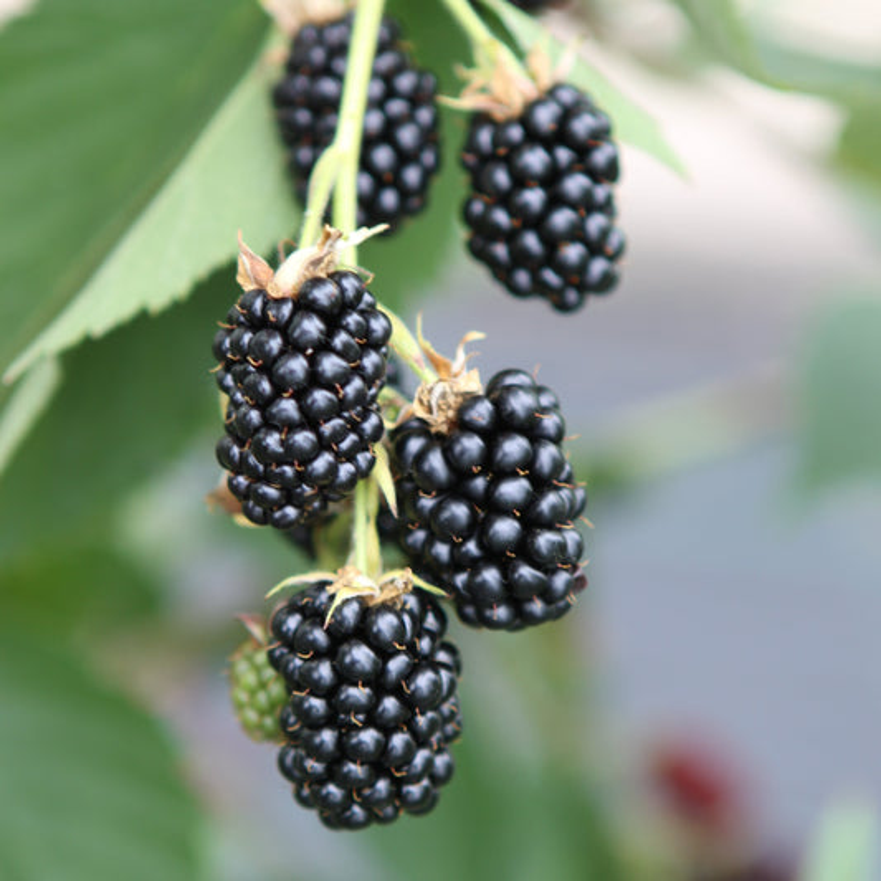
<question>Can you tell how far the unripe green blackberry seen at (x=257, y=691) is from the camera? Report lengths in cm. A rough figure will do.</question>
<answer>22</answer>
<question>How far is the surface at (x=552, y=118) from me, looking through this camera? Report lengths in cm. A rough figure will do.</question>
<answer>23</answer>
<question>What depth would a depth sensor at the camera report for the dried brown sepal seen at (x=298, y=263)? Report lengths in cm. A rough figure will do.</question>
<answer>20</answer>
